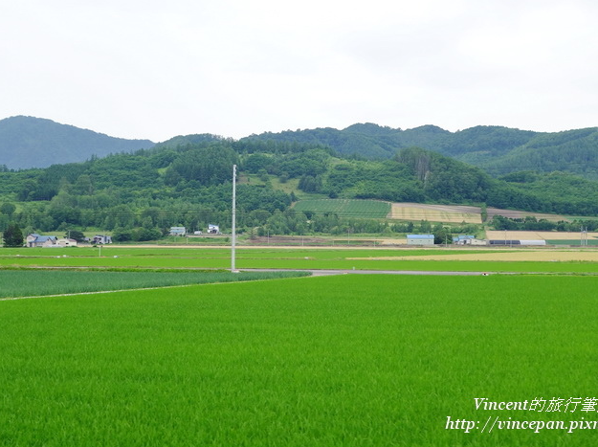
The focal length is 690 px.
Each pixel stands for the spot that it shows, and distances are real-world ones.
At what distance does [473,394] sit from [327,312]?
12794 millimetres

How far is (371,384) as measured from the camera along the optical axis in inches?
416

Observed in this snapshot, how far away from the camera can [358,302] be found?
2628 centimetres

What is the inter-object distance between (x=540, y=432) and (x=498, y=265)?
5982 centimetres

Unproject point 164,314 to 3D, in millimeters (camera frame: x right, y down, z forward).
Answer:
(-4267, 2876, 21732)

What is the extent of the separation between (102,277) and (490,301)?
1098 inches

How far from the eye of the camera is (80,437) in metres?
7.82

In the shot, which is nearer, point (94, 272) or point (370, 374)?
point (370, 374)

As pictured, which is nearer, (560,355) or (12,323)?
(560,355)

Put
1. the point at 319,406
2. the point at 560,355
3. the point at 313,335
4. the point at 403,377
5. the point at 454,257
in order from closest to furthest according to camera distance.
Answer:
the point at 319,406, the point at 403,377, the point at 560,355, the point at 313,335, the point at 454,257

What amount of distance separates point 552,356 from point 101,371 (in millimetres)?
8397

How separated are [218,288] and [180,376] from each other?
24.4 m

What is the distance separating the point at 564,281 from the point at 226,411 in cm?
3740

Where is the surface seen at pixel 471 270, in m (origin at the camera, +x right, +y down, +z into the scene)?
(14.18, 3.86, 56.69)

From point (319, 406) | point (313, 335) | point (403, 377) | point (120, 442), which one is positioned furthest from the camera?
point (313, 335)

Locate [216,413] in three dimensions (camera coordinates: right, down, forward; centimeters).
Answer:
(-105, 243, 878)

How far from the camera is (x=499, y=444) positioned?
25.3 ft

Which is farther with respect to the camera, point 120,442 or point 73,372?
point 73,372

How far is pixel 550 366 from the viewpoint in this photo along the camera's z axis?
1223cm

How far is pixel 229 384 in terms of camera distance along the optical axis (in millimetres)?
10588

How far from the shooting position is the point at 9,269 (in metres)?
56.5

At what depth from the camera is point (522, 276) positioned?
1931 inches

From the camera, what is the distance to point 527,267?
62.8 m
